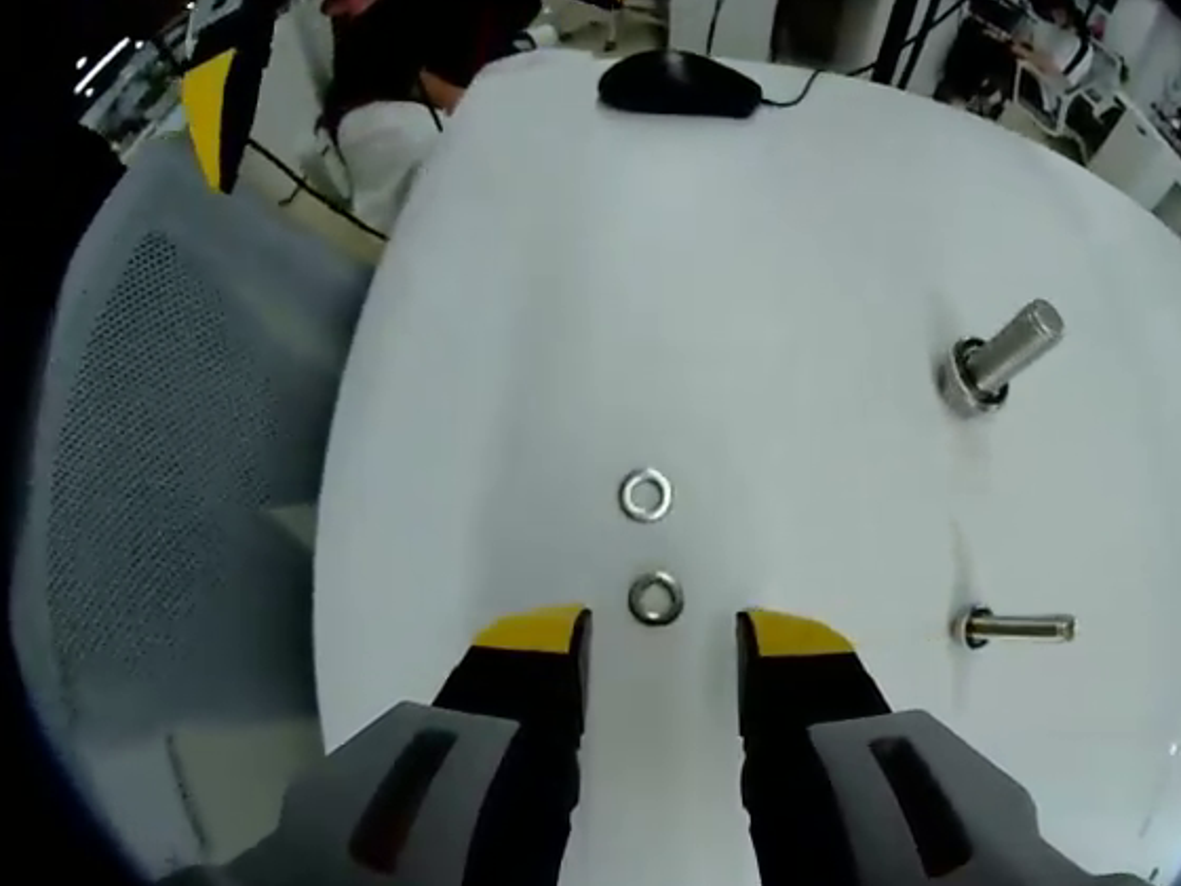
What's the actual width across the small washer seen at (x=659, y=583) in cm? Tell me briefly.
About 1.9 cm across.
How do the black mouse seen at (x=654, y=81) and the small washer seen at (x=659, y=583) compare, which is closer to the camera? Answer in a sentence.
The small washer is nearer the lens.
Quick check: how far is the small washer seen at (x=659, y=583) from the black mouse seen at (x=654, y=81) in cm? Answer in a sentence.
It comes to 28.4 cm.
